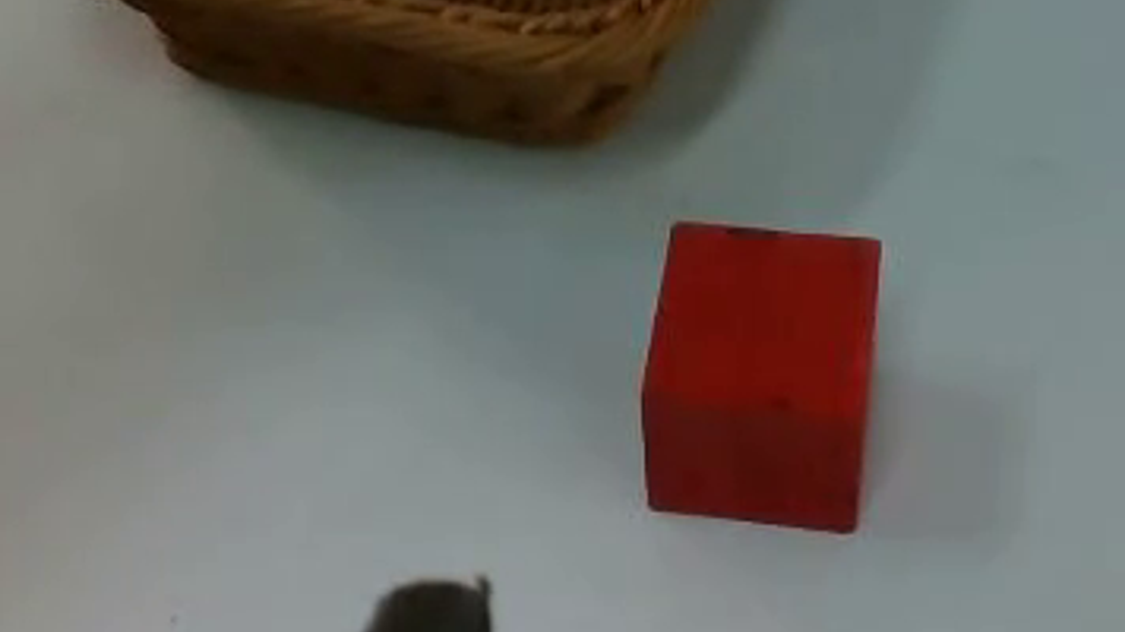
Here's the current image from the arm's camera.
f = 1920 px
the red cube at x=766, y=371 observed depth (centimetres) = 42.1
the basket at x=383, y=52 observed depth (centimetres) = 50.3
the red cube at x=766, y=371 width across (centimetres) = 4.9
